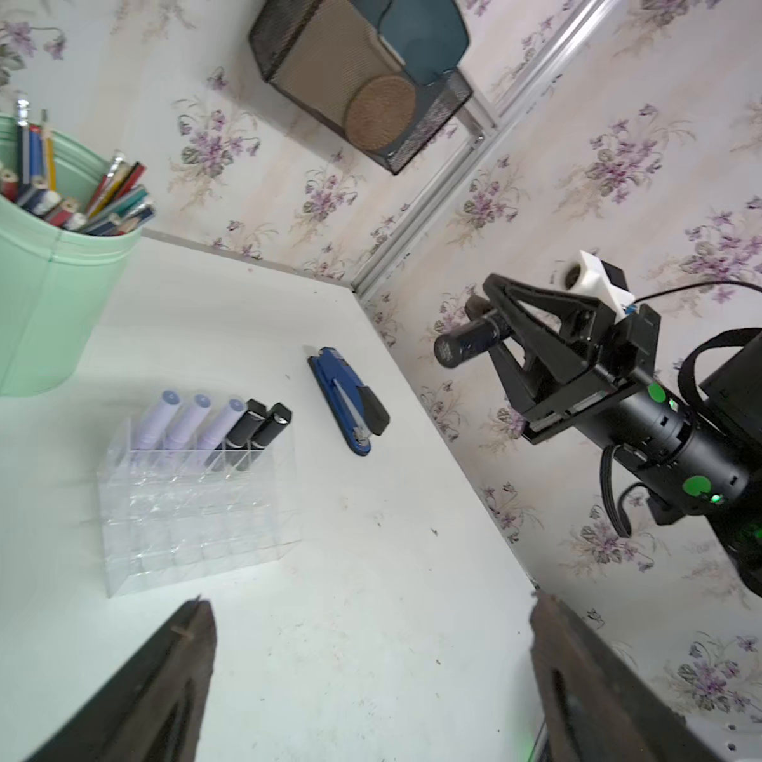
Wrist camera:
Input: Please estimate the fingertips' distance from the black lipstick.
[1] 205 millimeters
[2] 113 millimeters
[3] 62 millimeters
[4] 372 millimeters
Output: [1] 205 millimeters
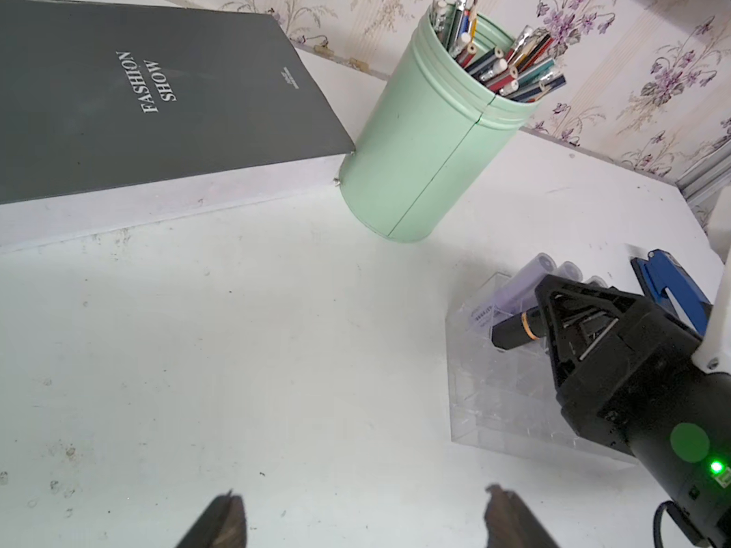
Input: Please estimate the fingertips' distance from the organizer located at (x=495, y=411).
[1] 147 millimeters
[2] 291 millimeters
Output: [2] 291 millimeters
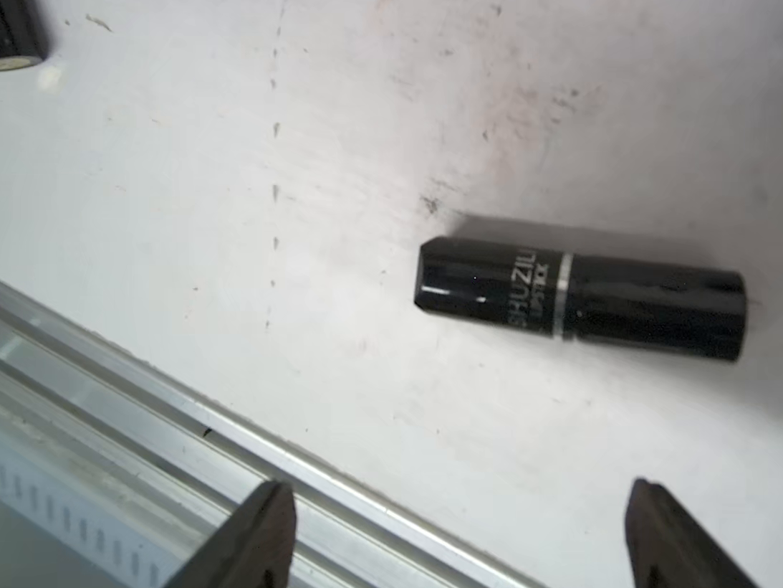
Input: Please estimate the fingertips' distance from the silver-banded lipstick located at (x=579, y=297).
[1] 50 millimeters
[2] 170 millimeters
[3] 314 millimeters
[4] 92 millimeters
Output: [1] 50 millimeters
